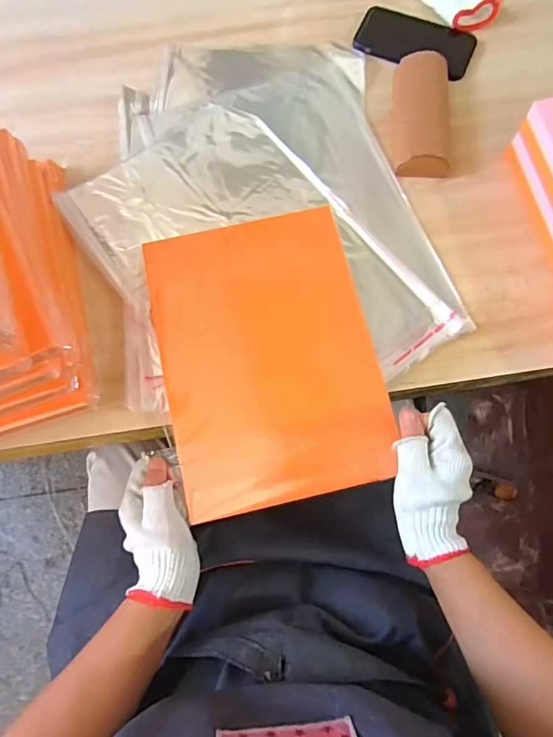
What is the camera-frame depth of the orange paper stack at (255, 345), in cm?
47.2
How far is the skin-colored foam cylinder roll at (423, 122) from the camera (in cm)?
55.9
